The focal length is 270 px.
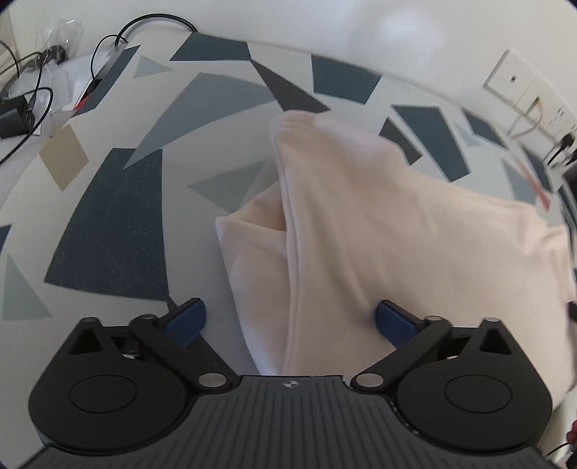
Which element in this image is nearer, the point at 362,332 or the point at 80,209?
the point at 362,332

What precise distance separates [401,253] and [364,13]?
1.086 feet

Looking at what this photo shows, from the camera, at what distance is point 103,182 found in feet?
0.593

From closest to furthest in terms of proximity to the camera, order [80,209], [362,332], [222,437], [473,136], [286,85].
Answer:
[222,437]
[362,332]
[80,209]
[286,85]
[473,136]

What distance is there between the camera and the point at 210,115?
0.747ft

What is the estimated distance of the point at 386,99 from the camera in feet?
0.975

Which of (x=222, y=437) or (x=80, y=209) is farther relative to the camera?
(x=80, y=209)

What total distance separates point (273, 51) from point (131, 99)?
19.9cm

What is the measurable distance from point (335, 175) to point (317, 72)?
0.690 ft

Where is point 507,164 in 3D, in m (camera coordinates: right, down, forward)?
(0.350, -0.115, 0.313)

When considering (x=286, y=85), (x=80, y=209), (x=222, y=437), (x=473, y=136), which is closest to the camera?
(x=222, y=437)

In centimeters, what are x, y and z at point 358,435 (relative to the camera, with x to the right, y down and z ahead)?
(1.4, 4.0, 4.2)

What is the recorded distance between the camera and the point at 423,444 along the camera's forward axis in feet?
0.118

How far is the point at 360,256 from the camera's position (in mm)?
157

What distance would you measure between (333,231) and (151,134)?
18.5 centimetres

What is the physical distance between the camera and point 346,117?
258 mm

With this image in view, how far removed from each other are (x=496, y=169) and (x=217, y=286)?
38.7cm

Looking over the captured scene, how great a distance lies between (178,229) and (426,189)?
0.636ft

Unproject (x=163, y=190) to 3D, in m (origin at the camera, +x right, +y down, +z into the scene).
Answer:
(-0.095, -0.034, 0.184)

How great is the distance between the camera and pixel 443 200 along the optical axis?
0.201 metres

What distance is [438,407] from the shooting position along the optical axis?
0.045 m

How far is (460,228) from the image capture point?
19.6 centimetres
